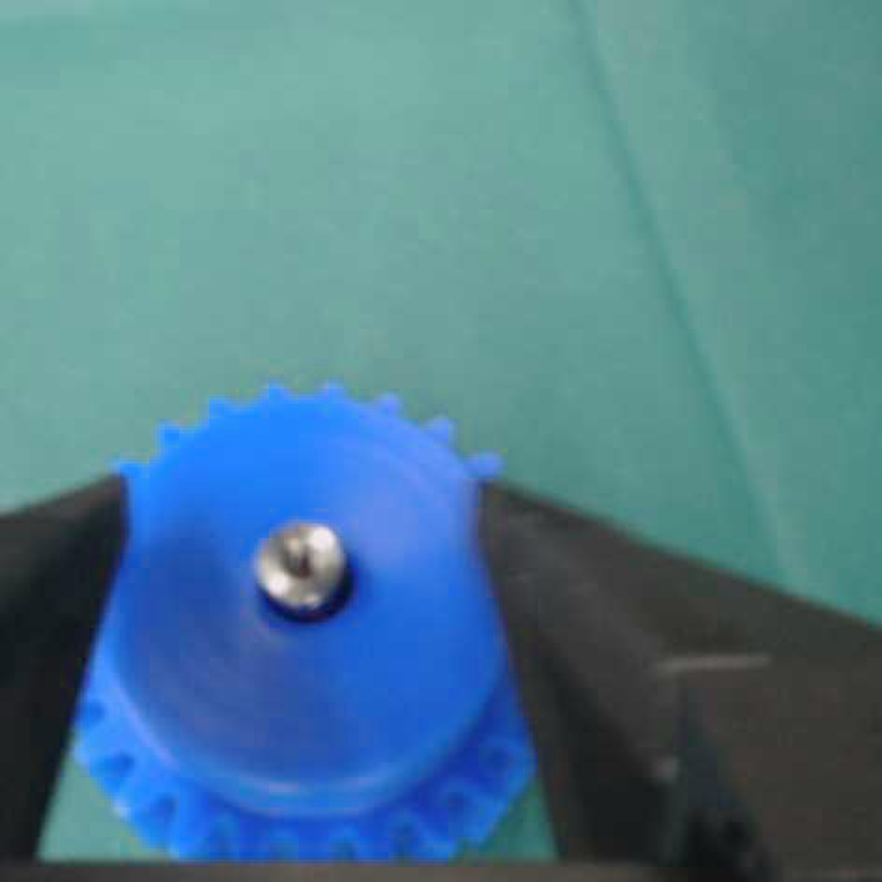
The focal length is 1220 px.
**How much is the distance from the medium gear at (x=303, y=645) to the shaft at (x=299, y=563) (millimeters)?**
11mm

**The shaft: how wide (millimeters)?**
13mm

